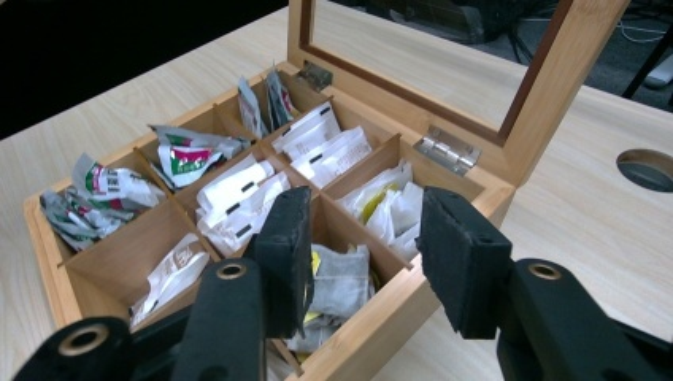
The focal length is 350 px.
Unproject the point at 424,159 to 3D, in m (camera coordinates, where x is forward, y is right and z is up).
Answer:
(0.225, 0.058, 0.020)

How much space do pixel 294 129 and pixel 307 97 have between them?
0.174ft

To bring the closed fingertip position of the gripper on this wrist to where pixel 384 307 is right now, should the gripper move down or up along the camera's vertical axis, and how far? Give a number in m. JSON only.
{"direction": "down", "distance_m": 0.048}

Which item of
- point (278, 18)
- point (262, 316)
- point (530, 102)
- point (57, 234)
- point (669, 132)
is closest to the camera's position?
point (262, 316)

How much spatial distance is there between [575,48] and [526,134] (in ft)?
0.149

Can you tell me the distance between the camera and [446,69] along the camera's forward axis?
0.225 meters

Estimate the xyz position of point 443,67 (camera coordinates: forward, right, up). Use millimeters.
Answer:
(226, 71, 81)

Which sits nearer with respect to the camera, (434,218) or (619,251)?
(434,218)

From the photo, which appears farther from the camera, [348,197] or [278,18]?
[278,18]

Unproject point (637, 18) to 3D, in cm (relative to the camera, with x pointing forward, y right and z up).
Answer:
(159.8, 140.3, 79.9)

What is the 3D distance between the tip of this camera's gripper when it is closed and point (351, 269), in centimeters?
8.4

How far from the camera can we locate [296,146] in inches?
10.23

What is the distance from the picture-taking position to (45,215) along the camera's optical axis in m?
0.222

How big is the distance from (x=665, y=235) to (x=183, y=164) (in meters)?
0.353

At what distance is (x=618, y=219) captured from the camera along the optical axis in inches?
10.13

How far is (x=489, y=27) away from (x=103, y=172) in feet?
0.870

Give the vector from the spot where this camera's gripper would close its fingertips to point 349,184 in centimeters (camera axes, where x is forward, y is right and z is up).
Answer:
(10.8, 0.0, 1.0)

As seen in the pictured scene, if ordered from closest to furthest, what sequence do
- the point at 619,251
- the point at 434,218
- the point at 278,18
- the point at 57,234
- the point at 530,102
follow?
the point at 434,218, the point at 530,102, the point at 57,234, the point at 619,251, the point at 278,18

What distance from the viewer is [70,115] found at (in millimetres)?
442

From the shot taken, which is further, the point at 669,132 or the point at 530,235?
the point at 669,132

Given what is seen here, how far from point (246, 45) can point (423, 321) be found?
0.459 m

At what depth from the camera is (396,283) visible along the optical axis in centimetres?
16.6

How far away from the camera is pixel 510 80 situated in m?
0.197

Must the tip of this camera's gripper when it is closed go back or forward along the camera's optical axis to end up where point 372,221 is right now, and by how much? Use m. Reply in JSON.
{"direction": "forward", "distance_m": 0.083}

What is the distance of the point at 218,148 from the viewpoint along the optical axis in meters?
0.253

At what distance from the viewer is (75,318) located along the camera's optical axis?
174mm

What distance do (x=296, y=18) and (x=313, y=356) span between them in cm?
26.2
